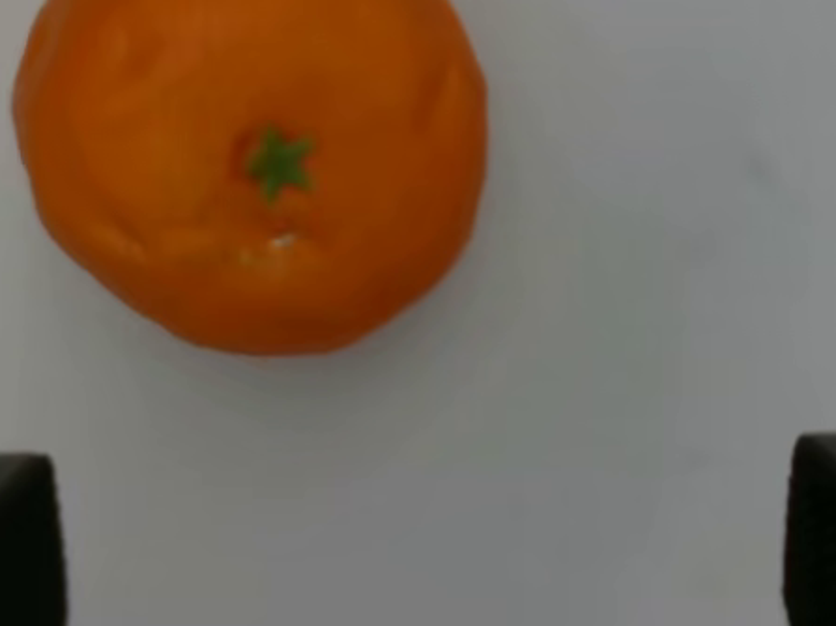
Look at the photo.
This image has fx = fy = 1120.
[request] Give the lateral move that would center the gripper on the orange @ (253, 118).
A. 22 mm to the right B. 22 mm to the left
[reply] B.
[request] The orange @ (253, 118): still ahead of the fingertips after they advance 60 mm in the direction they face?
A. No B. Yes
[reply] A.
